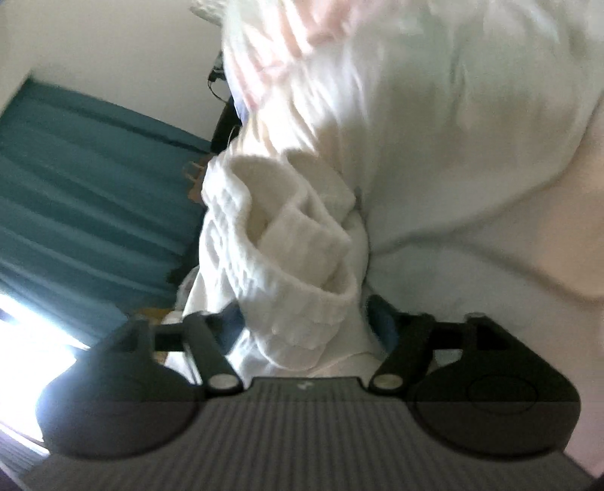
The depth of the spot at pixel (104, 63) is one thousand sixty-two millimetres.
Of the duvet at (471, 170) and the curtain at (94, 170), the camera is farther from the curtain.
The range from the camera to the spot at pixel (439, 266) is one hundred forty-seven millimetres.
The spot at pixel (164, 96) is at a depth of one thousand three hundred thirty-nine millimetres.
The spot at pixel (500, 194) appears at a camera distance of one hundred seventeen millimetres.
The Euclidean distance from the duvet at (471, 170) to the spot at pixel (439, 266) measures fifty-seven millimetres.
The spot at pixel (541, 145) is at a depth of ninety-four millimetres.
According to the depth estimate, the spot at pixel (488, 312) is one hundred thirteen millimetres from the camera.
